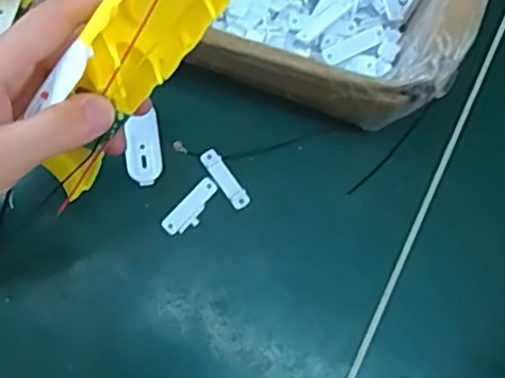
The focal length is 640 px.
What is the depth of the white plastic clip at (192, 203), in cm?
35.5
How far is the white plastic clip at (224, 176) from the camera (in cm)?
36.0
